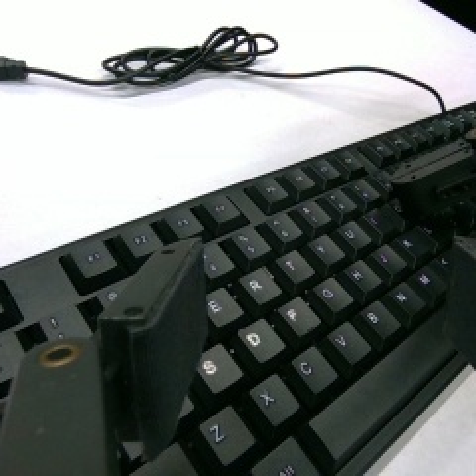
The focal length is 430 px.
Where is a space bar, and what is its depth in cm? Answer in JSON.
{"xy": [342, 429], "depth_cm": 14.3}
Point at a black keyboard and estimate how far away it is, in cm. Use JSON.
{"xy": [330, 361], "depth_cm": 16.2}
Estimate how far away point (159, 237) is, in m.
0.18
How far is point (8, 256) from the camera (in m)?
0.17
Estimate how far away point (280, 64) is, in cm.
34.7
